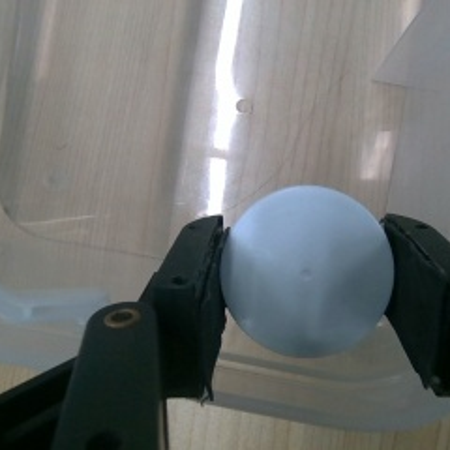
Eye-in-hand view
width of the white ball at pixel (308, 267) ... 3 centimeters
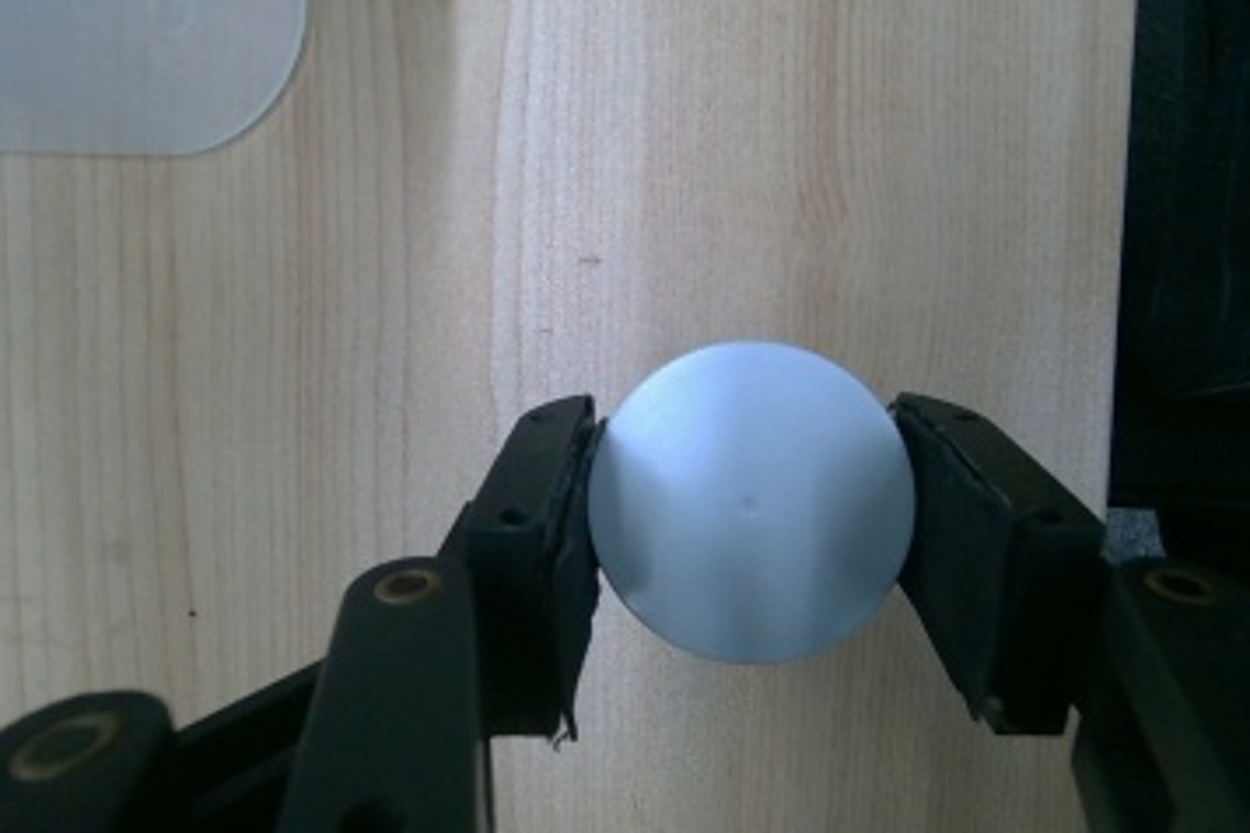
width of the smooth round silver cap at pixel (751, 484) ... 3 centimeters
